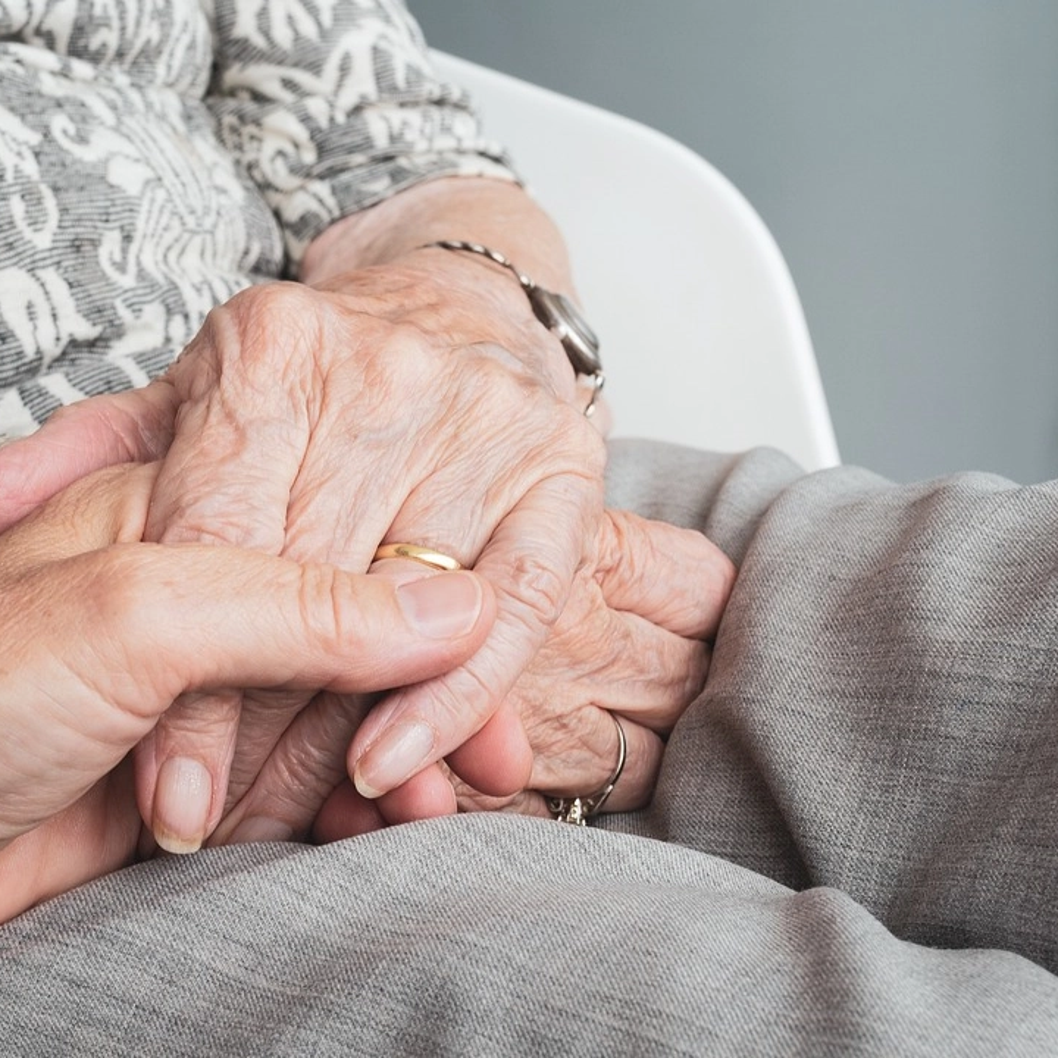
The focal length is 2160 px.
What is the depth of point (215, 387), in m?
0.425
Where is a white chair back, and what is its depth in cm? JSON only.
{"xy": [664, 275], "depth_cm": 63.3}
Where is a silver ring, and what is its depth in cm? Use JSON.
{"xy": [595, 801], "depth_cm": 45.3}
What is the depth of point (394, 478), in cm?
42.8
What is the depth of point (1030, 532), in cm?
41.4
